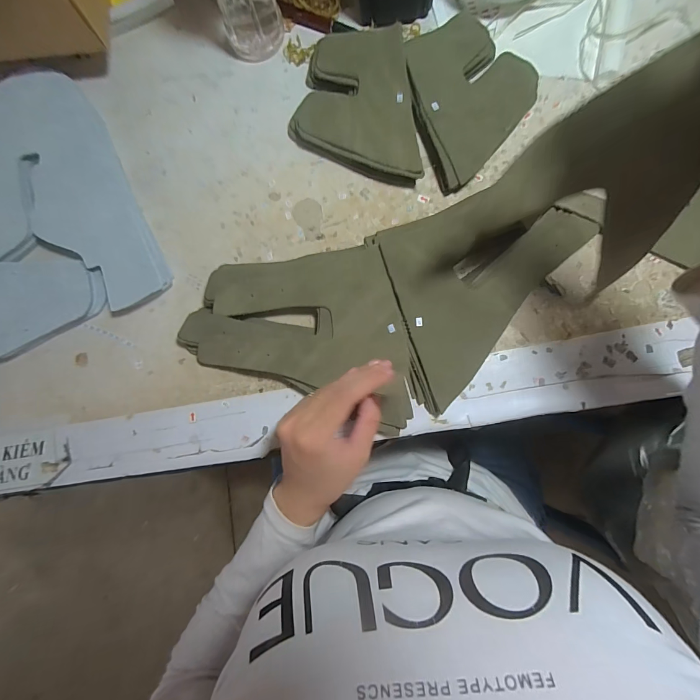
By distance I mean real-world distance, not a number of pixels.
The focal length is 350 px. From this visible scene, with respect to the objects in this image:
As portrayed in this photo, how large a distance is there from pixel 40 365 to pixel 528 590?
443mm

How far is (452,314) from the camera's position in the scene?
1.027 ft

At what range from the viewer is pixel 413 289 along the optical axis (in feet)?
1.035

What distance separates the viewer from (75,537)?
1.253 meters

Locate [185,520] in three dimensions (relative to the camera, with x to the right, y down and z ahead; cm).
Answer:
(-55.6, 57.7, 119.8)

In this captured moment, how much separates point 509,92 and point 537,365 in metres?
0.256

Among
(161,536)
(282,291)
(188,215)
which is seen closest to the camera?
(282,291)

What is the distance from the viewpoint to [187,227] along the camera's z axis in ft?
1.173

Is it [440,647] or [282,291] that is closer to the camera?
[440,647]

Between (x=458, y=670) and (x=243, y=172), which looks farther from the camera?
(x=243, y=172)

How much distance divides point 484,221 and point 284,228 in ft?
0.627

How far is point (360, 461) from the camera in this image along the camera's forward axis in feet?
0.885

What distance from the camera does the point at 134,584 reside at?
123.7cm

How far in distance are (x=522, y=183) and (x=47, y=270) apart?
16.68 inches

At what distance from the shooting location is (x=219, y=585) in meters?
0.313

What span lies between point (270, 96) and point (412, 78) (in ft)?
0.482

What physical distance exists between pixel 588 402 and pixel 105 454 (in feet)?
1.455

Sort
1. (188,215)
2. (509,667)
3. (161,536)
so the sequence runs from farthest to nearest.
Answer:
(161,536) → (188,215) → (509,667)

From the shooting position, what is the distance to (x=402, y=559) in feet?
0.690

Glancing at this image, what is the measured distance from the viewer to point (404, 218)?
1.125 ft

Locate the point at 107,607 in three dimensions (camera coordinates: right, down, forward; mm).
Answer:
(-848, 900, 1238)

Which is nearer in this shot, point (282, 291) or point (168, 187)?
point (282, 291)

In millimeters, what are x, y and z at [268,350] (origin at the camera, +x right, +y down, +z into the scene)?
(-72, 0, 313)
